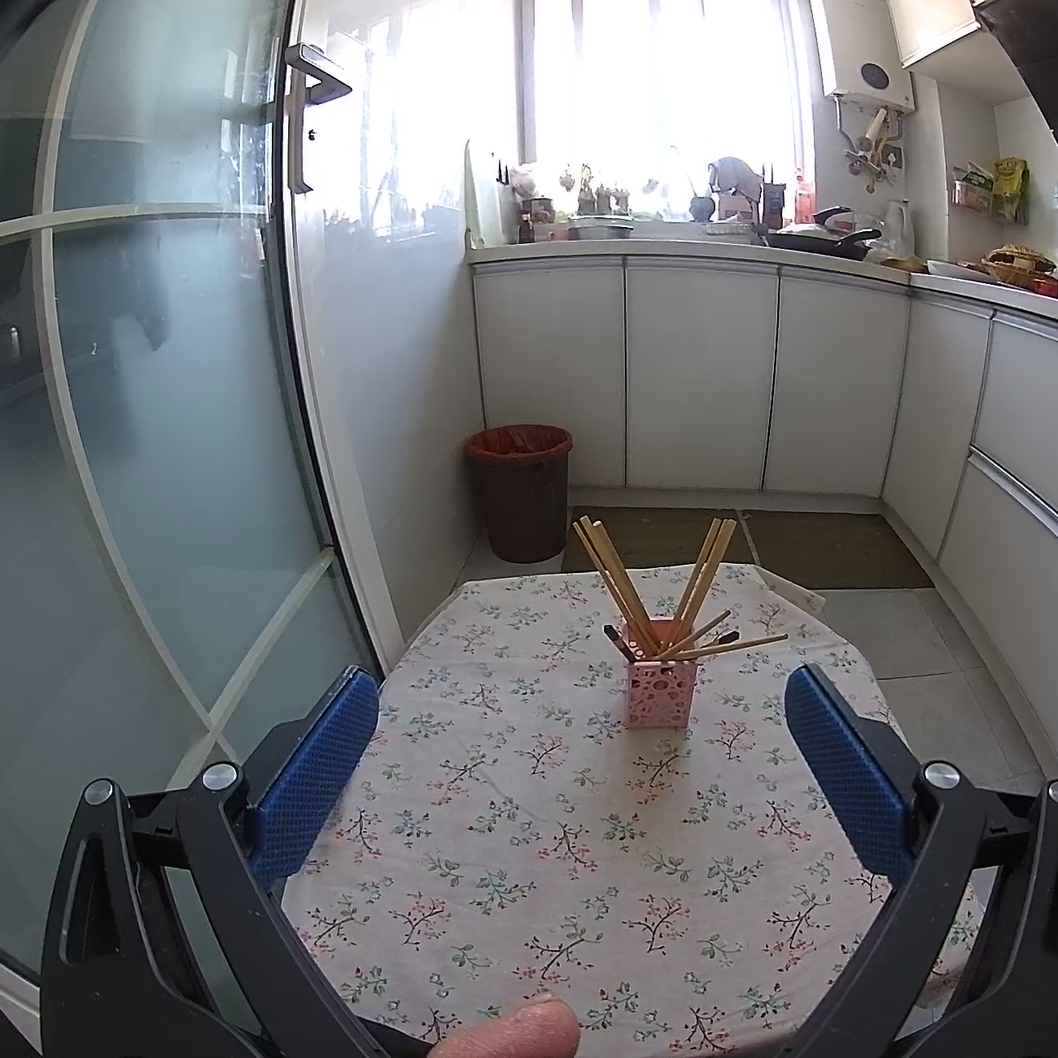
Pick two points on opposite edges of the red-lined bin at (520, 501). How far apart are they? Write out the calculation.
True size ≈ 37.9 cm
Edge pixels: (518, 424), (518, 564)
Size in pixels = 564 - 424 = 140 px
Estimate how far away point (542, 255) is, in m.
1.141
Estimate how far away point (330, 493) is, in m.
0.488
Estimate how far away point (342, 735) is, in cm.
9.1
